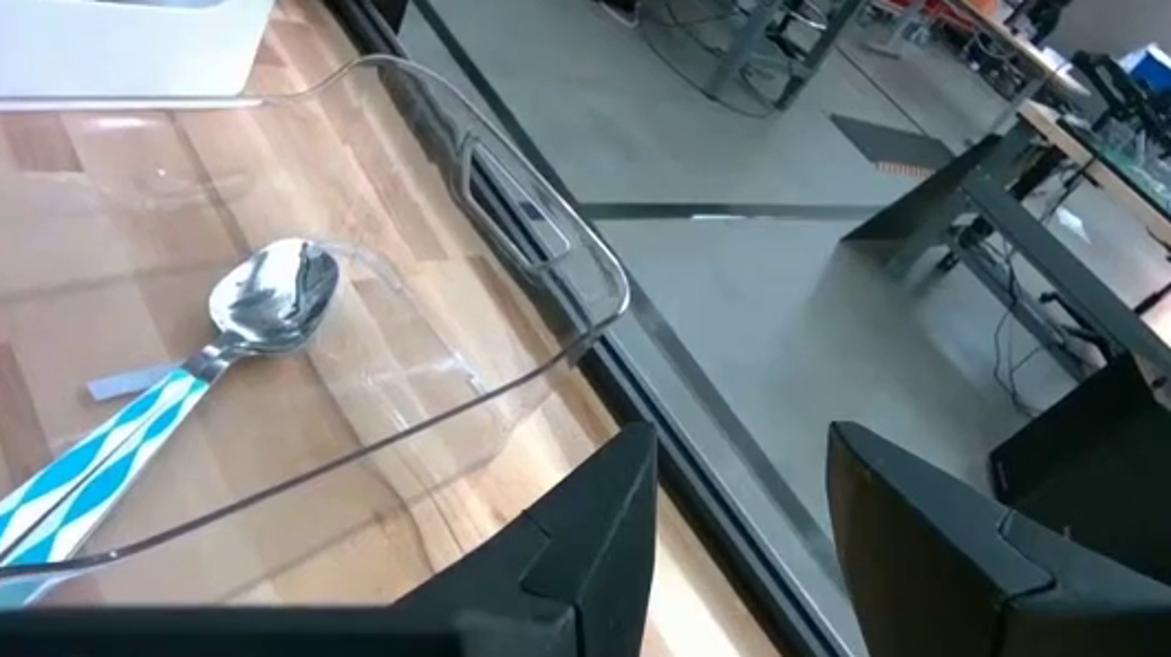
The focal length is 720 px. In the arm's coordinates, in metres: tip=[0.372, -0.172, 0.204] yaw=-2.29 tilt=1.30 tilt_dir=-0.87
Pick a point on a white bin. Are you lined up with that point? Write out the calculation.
White bin: pixel (162, 45)
Where the gripper would land, going straight down: below the picture
Offset right in the picture ≈ -0.234 m
Offset up in the picture ≈ 0.302 m
Picture right, in the arm's axes = (cos(yaw), sin(yaw)) = (cos(-2.29), sin(-2.29)) = (-0.659, -0.752)
Picture up, in the arm's axes = (-sin(yaw), cos(yaw)) = (0.752, -0.659)
Move = offset right · picture right + offset up · picture up = -0.234 · (-0.659, -0.752) + 0.302 · (0.752, -0.659) = (0.381, -0.023) m
Goal = tip + move = (0.372, -0.172) + (0.381, -0.023) = (0.753, -0.195) m
Distance to move = √(0.381² + (-0.023)²) = 0.382 m
Lined up (within 0.02 m)? 0.382 ≥ 0.02, so no
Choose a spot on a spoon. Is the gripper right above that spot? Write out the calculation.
Spoon: pixel (270, 298)
Where the gripper would land, going straight down: below the picture
Offset right in the picture ≈ -0.122 m
Offset up in the picture ≈ 0.175 m
Picture right, in the arm's axes = (cos(yaw), sin(yaw)) = (cos(-2.29), sin(-2.29)) = (-0.659, -0.752)
Picture up, in the arm's axes = (-sin(yaw), cos(yaw)) = (0.752, -0.659)
Move = offset right · picture right + offset up · picture up = -0.122 · (-0.659, -0.752) + 0.175 · (0.752, -0.659) = (0.212, -0.024) m
Goal = tip + move = (0.372, -0.172) + (0.212, -0.024) = (0.584, -0.196) m
Distance to move = √(0.212² + (-0.024)²) = 0.213 m
Lined up (within 0.02 m)? 0.213 ≥ 0.02, so no
